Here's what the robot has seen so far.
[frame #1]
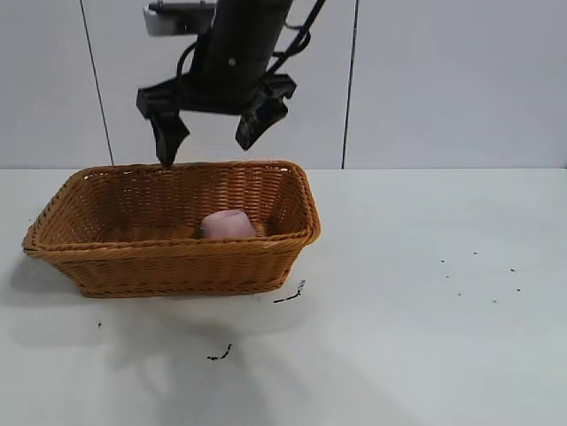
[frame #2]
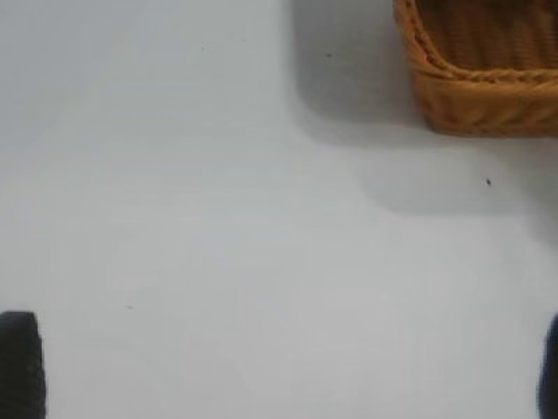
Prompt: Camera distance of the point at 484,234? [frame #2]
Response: 15.6 in

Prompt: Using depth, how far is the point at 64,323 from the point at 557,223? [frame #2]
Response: 10.6 in

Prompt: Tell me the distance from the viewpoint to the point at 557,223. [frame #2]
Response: 15.8 in

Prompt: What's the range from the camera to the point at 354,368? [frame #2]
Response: 13.7 in

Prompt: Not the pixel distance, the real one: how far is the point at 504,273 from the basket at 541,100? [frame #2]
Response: 3.8 in

